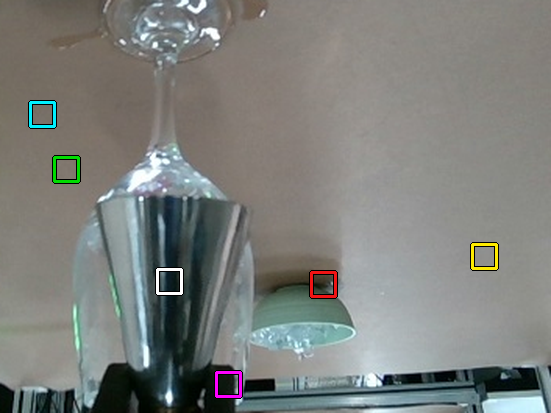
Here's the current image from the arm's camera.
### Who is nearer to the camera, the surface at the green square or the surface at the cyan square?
the surface at the cyan square

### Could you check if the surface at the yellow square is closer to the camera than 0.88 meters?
yes

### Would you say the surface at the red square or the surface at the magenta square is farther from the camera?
the surface at the red square

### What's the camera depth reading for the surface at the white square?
0.136 meters

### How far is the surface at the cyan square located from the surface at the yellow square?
0.509 meters

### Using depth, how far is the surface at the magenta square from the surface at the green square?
0.347 meters

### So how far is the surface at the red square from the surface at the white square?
0.639 meters

